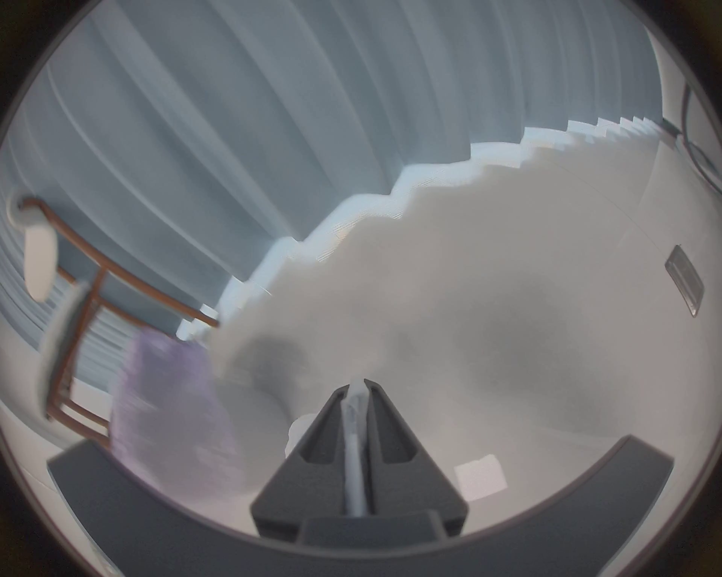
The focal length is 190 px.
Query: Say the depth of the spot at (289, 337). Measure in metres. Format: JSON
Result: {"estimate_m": 0.393}
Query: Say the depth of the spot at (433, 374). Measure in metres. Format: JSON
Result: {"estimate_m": 0.236}
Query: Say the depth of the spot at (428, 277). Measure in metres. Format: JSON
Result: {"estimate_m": 0.318}
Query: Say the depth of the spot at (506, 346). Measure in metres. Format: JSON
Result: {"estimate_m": 0.209}
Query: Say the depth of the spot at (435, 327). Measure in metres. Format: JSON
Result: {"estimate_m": 0.269}
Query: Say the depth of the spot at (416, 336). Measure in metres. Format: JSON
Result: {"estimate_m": 0.275}
